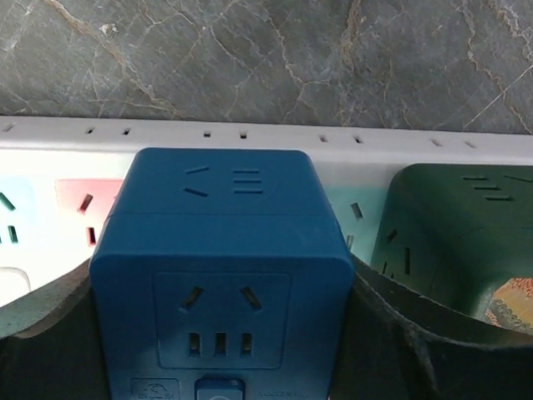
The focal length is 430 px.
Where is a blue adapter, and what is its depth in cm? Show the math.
Pixel: (221, 266)
Edge pixels: (92, 284), (349, 287)
Apparent size = sqrt((349 - 92)^2 + (287 - 284)^2) = 257 px
True size ≈ 5.9 cm
Distance = focal length * true size / apparent size = 430 * 5.9 / 257 = 9.9 cm
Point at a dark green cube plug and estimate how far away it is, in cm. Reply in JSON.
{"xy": [499, 241], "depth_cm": 10.3}
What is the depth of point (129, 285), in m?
0.098
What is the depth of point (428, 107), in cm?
16.9
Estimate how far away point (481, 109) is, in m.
0.170
